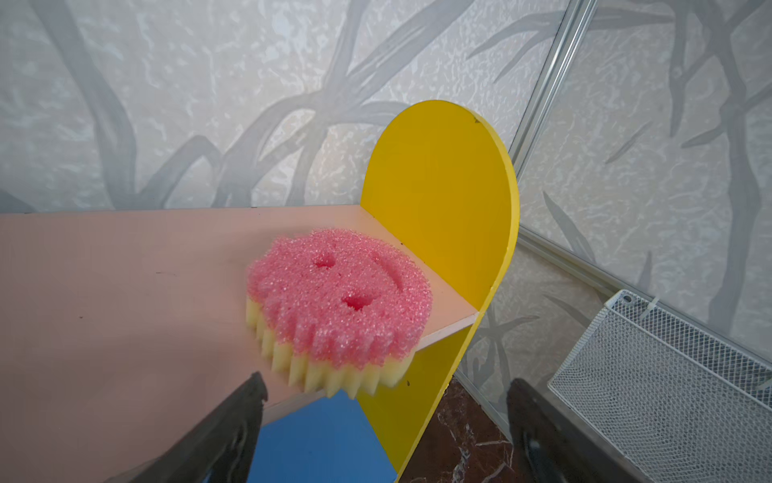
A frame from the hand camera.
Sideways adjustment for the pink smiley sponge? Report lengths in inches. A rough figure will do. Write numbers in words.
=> Left: one inch
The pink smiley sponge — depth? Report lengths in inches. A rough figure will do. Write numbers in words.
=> Six inches
